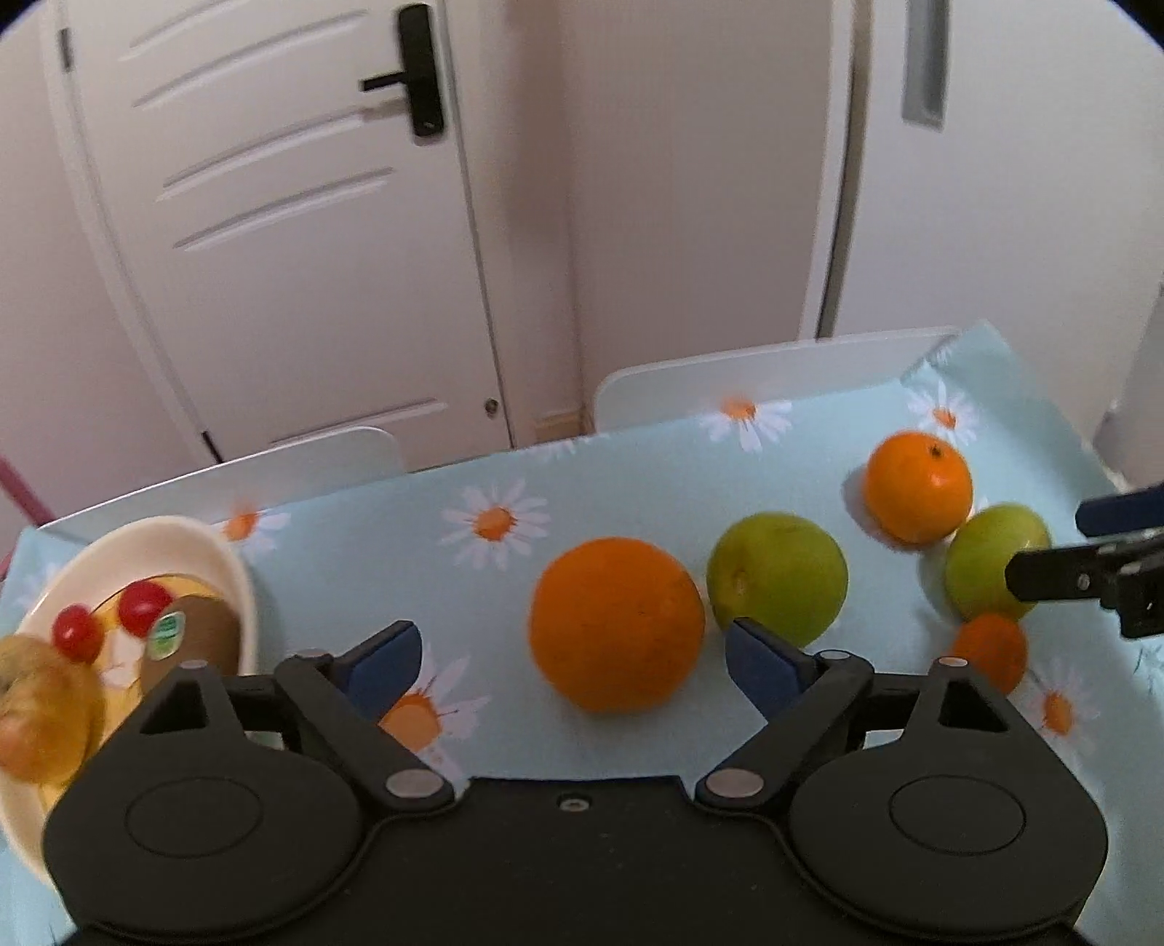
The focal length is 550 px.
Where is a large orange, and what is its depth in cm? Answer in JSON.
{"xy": [617, 623], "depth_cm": 16.6}
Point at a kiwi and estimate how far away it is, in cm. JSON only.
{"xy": [191, 641], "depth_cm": 16.8}
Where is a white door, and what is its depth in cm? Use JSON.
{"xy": [292, 219], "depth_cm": 85.4}
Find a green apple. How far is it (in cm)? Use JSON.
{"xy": [779, 579], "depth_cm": 17.5}
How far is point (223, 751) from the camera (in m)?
0.058
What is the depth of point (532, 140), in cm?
87.1
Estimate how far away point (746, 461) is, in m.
0.274
